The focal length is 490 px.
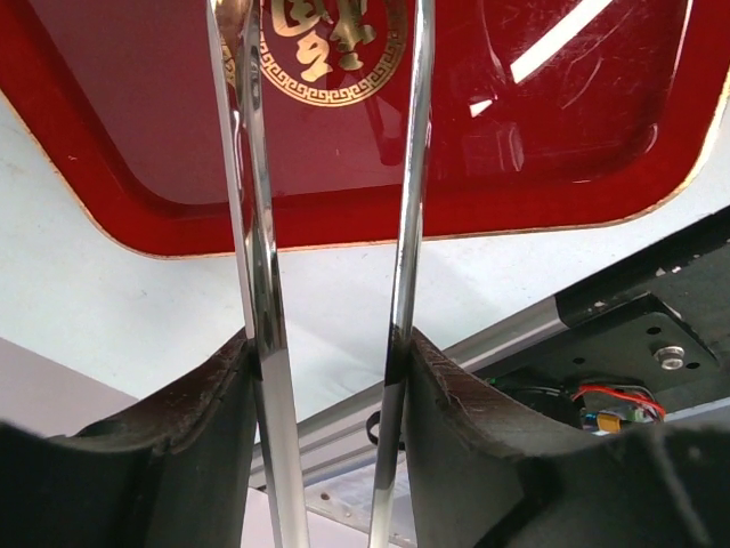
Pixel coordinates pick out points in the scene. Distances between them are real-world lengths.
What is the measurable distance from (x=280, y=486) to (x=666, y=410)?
27.2cm

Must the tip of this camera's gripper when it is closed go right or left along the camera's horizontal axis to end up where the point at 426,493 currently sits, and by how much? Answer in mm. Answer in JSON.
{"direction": "right", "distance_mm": 24}

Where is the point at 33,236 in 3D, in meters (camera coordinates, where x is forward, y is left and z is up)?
(0.256, 0.181, 0.020)

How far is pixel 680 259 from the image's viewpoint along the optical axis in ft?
0.750

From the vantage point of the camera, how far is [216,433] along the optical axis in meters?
0.086

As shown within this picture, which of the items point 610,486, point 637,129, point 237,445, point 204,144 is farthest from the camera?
point 204,144

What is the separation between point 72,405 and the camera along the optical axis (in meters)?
0.404

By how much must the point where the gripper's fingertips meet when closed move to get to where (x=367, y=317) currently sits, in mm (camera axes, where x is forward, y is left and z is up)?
(131, -12, -7)

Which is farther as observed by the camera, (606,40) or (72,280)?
(72,280)

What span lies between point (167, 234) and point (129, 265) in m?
0.052

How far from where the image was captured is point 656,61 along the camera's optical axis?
0.165 m

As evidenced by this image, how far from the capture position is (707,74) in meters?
0.154

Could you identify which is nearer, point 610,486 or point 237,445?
point 610,486

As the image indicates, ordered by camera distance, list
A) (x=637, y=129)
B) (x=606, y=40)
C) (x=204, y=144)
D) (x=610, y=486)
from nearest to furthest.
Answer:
(x=610, y=486) < (x=606, y=40) < (x=637, y=129) < (x=204, y=144)

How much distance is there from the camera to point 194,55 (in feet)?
0.587

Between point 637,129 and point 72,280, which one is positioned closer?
point 637,129

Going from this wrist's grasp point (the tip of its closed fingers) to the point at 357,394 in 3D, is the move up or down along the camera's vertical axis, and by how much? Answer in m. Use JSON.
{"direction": "down", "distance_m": 0.066}

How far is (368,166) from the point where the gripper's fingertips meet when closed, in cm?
8.4

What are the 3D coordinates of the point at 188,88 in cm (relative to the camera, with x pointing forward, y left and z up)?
(18.9, 7.0, 7.3)

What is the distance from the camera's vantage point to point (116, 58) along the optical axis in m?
0.181

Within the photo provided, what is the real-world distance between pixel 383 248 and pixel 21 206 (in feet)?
0.612

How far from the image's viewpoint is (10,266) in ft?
0.906

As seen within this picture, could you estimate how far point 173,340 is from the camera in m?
0.316

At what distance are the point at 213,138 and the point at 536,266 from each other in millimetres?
160

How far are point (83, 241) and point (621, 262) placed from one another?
0.273 metres

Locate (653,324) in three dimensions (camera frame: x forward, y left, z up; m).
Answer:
(0.253, -0.144, -0.026)
